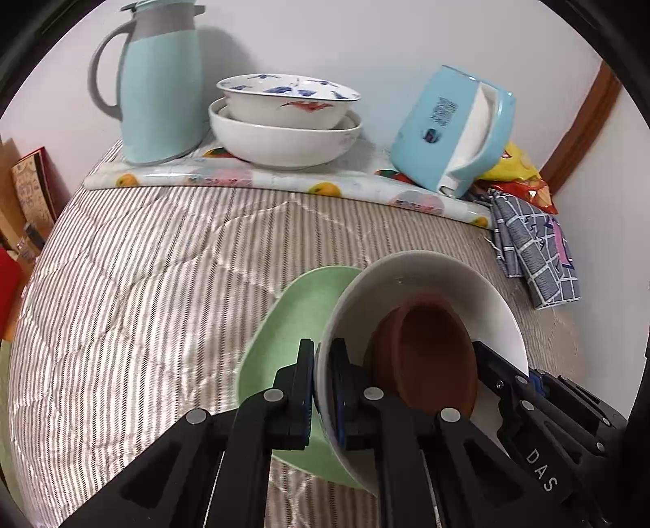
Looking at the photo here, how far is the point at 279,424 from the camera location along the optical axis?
0.222 ft

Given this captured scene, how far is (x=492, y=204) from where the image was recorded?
30.6cm

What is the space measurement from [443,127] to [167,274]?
1.210 ft

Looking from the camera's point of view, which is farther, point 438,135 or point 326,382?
point 438,135

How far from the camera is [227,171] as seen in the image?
0.807 feet

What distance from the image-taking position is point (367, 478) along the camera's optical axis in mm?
70

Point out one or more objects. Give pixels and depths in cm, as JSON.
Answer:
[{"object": "striped quilt", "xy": [142, 284], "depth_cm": 18.0}, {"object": "pale green plate", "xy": [293, 325], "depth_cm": 17.5}]

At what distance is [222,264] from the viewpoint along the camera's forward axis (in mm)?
209

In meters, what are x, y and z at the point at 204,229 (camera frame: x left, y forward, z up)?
(0.114, 0.223, 0.052)

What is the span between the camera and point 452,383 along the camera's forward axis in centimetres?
11.0

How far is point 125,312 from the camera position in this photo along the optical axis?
0.538 feet

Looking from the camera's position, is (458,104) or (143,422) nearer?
(143,422)

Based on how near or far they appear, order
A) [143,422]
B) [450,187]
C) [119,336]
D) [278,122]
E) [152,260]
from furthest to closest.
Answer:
1. [450,187]
2. [278,122]
3. [152,260]
4. [119,336]
5. [143,422]

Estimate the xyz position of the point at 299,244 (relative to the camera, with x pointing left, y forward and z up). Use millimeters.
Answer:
(20, 237, 36)

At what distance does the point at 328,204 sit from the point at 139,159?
266 millimetres

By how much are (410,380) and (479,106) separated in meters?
0.332

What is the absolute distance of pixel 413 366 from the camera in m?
0.114

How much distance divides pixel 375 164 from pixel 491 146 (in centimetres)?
18.7
